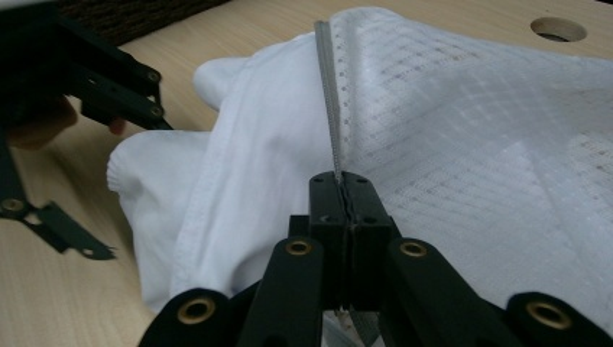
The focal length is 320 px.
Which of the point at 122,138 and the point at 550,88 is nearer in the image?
the point at 550,88

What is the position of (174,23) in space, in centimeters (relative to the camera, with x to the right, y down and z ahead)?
(-15.8, -17.9, 37.3)

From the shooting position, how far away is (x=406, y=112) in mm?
156

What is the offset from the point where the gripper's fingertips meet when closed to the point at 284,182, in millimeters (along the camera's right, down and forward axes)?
(-18, -3, 13)

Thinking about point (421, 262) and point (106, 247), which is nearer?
point (421, 262)

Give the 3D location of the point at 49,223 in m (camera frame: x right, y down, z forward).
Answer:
(-0.118, 0.023, 0.143)

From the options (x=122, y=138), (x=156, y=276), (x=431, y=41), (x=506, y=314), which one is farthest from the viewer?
(x=122, y=138)

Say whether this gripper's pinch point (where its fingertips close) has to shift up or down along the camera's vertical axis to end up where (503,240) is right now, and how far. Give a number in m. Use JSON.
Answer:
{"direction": "down", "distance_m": 0.031}

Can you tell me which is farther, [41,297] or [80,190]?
[80,190]

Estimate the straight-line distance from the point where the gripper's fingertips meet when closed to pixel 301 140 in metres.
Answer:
0.028

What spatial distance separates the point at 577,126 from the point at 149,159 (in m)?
0.232

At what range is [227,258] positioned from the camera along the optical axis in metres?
0.110

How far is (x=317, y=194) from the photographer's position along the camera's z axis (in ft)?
0.294

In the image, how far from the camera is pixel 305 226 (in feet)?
0.280

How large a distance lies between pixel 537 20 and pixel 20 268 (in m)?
0.497

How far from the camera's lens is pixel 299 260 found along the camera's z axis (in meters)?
0.066

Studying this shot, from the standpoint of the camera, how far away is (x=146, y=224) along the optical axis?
13.6cm

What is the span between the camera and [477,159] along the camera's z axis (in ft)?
0.586

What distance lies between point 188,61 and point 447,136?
0.267m

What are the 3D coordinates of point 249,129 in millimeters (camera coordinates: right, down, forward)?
(-24, -19, 135)

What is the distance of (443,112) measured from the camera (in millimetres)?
166

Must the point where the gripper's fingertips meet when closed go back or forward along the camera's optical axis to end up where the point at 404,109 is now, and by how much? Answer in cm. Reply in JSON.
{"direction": "forward", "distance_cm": 4.2}

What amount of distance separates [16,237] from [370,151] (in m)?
0.237

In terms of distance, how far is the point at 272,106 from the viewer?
13.8 centimetres

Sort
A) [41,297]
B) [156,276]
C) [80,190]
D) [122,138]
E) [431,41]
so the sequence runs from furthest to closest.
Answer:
[122,138]
[80,190]
[41,297]
[431,41]
[156,276]

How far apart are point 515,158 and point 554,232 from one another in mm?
46

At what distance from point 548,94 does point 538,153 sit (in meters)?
0.034
